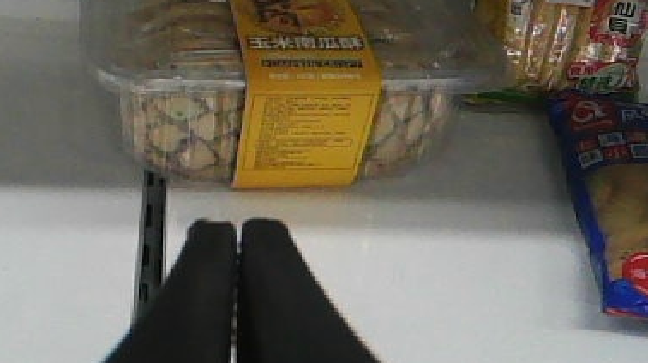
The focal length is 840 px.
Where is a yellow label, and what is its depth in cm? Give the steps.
Position in the image: (312, 71)
Edges: (246, 75), (380, 67)
Size in the image = sqrt((380 - 246)**2 + (75 - 67)**2) = 134 px
Actual size ~ 7.3 cm
Depth = focal length * actual size / size in the image = 840 * 7.3 / 134 = 45.8 cm
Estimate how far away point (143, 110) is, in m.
0.463
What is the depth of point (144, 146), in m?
0.482
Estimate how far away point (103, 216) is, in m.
0.476
